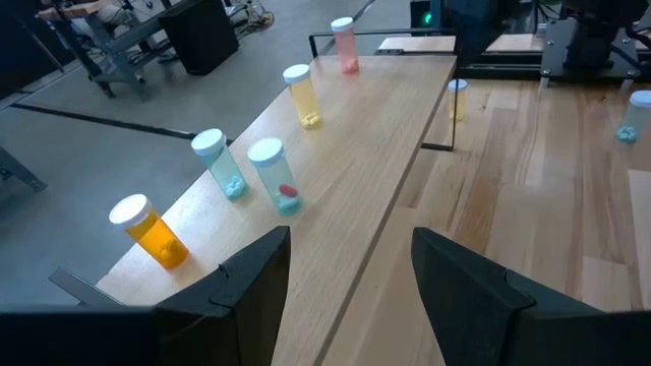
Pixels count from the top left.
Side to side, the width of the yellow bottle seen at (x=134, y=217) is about 2.3 cm.
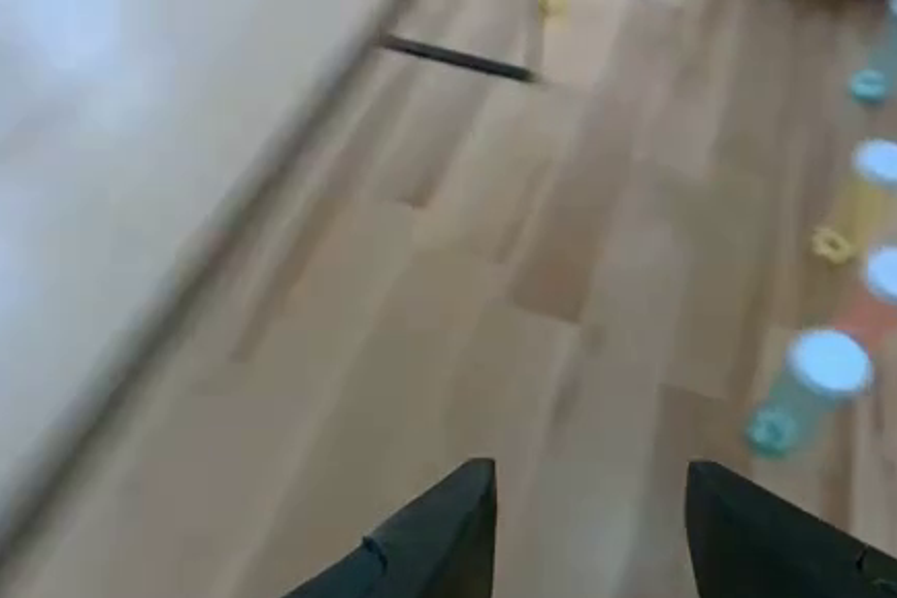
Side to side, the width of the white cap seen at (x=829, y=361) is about 2.9 cm.
